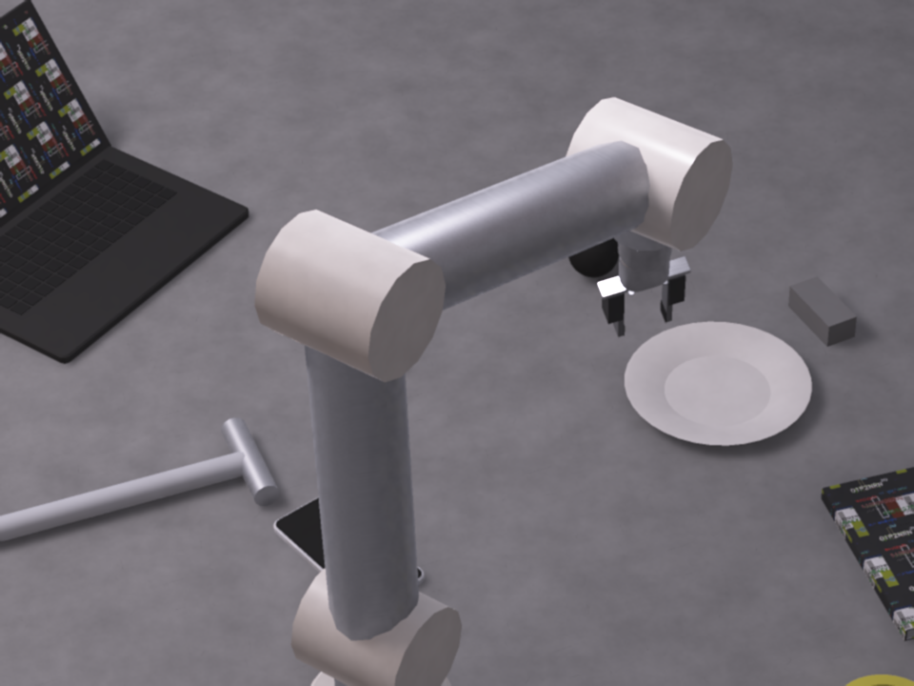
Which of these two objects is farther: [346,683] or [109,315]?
[109,315]

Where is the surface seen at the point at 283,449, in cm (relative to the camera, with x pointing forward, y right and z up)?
(295.8, -17.9, -10.9)

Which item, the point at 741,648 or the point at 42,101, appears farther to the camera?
the point at 42,101

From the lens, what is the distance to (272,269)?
229.2cm

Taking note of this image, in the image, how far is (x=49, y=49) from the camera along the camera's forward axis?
3.293 metres

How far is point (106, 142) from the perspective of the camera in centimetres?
333.8

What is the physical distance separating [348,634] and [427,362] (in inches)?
22.64

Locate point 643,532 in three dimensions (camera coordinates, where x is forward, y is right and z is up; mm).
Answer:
(2857, 185, -188)

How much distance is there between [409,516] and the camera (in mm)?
2467

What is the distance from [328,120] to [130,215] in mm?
291

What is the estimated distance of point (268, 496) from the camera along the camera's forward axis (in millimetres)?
2888

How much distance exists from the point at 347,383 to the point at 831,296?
0.907 metres

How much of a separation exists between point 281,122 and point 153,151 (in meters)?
0.156

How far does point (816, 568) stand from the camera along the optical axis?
2.815m

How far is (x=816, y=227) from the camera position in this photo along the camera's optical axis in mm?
3223

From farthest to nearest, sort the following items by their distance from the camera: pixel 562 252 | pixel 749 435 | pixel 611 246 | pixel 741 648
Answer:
pixel 611 246
pixel 749 435
pixel 741 648
pixel 562 252

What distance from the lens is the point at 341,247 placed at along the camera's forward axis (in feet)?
7.487
